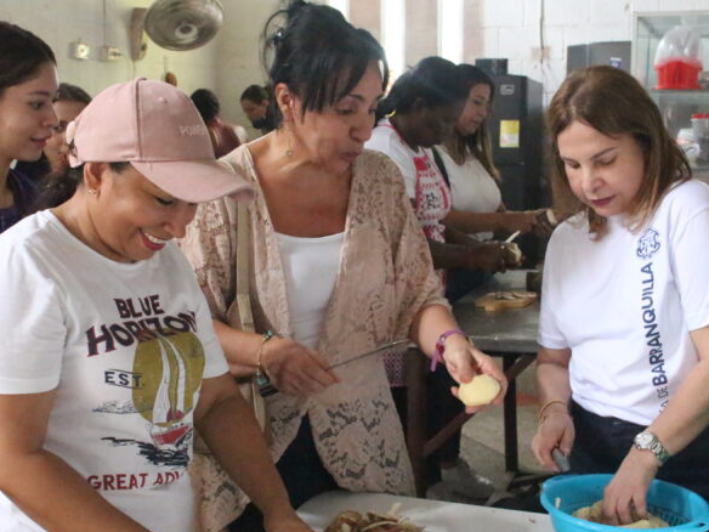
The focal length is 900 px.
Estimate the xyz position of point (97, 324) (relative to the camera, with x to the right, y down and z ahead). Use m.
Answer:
(-0.35, 0.08, 1.22)

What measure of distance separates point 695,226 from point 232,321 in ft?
2.89

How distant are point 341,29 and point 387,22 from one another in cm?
615

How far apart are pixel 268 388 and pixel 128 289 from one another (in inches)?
20.5

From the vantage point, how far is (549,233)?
3.86 metres

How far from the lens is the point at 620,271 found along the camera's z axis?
177 cm

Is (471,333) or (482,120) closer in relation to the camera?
(471,333)

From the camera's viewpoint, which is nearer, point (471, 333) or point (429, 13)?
point (471, 333)

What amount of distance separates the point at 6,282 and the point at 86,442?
25 cm

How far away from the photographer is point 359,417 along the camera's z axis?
1.83 meters

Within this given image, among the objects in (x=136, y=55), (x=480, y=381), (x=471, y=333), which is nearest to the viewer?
(x=480, y=381)

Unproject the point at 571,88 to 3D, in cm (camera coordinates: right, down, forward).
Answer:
(42, -35, 179)

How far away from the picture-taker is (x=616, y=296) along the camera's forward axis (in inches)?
69.5

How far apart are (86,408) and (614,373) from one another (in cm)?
103

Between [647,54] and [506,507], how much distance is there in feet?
14.1

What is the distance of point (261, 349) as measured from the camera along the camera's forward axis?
5.46ft

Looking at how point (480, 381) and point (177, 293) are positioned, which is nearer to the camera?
point (177, 293)

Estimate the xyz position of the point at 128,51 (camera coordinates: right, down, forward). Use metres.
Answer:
(-1.67, -1.58, 6.62)

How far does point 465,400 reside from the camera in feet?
5.45

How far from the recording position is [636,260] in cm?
174

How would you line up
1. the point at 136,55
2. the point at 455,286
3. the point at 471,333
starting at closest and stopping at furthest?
the point at 471,333 → the point at 455,286 → the point at 136,55

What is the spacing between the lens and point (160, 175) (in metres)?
1.23

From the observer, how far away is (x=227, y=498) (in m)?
1.66
